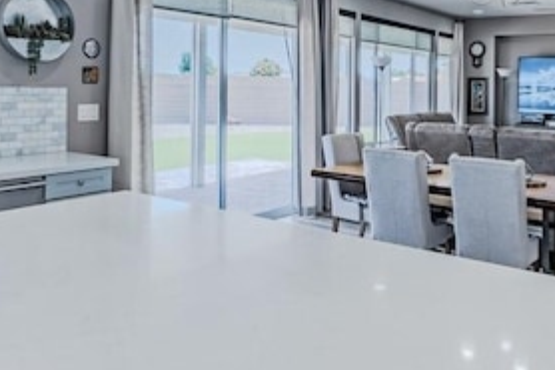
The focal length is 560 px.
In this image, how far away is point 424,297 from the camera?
1366mm

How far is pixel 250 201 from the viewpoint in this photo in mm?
5826

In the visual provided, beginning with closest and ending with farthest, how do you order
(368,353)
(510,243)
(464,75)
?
(368,353) → (510,243) → (464,75)

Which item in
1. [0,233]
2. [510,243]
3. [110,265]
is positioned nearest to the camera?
[110,265]

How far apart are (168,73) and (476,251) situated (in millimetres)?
2964

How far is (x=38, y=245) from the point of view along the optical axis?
1840mm

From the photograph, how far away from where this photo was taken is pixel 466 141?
5.41 metres

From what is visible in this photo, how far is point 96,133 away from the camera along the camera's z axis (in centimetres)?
420

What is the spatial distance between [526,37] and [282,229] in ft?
28.6

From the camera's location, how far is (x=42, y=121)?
3.85 metres

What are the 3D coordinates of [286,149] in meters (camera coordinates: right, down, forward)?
(0.12, -0.41, 6.10)

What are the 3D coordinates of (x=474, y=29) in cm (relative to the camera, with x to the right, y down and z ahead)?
(357, -281, 953)

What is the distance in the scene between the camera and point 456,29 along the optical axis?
930 cm

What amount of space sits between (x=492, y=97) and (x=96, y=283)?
917 cm

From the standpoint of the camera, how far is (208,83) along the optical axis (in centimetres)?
517

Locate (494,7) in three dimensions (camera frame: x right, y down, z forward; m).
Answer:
(3.32, -2.71, 7.96)

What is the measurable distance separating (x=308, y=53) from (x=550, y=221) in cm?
317

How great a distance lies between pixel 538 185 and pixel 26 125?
3380 millimetres

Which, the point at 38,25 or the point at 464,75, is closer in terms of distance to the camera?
the point at 38,25

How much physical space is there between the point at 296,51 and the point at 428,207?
9.51ft

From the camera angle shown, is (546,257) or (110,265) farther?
(546,257)

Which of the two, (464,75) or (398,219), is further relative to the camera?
(464,75)

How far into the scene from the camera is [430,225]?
358 centimetres
